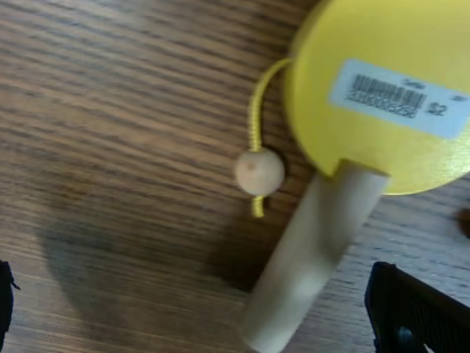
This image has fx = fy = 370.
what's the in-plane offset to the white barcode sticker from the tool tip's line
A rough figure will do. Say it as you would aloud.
Right by two inches; up by two inches
